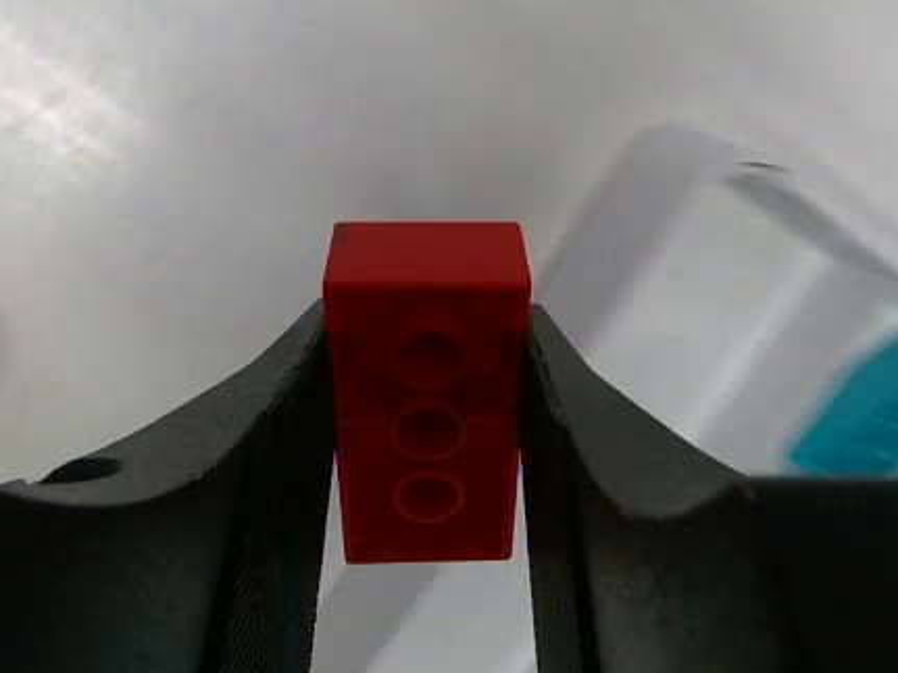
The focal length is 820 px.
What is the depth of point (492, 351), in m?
0.132
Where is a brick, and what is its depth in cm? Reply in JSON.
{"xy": [428, 390], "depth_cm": 13.4}
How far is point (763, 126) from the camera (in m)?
0.254
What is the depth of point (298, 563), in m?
0.104
